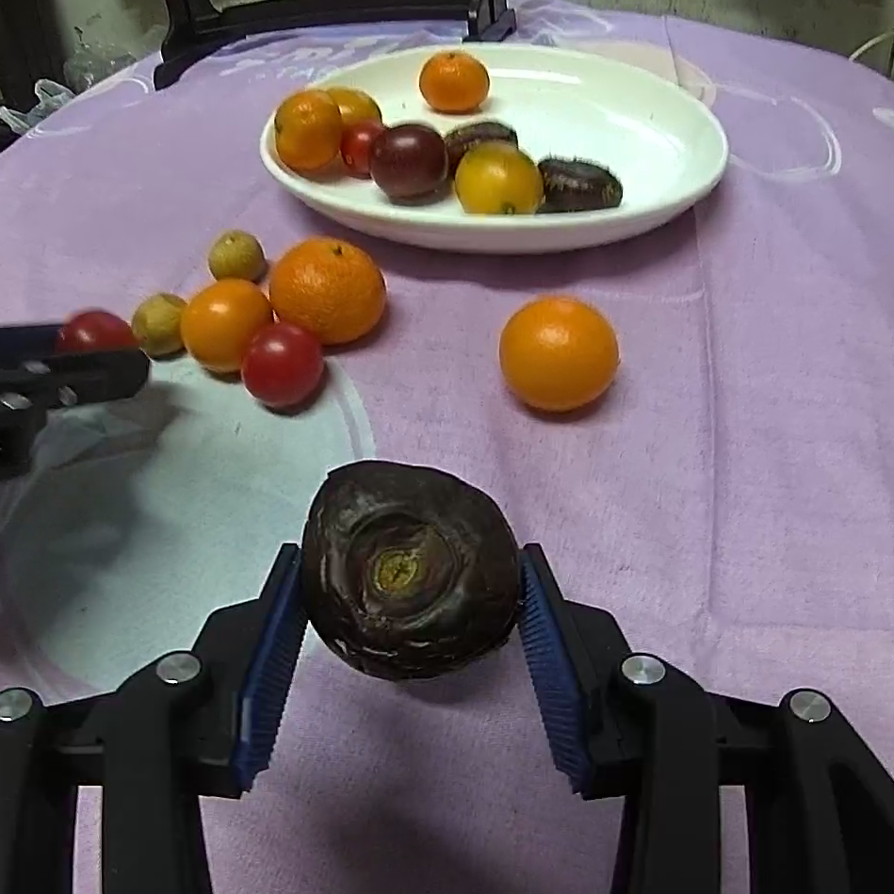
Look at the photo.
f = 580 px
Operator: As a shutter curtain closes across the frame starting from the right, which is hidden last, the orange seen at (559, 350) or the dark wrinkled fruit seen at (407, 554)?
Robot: The dark wrinkled fruit
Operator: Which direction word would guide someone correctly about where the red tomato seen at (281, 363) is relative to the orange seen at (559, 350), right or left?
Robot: Left
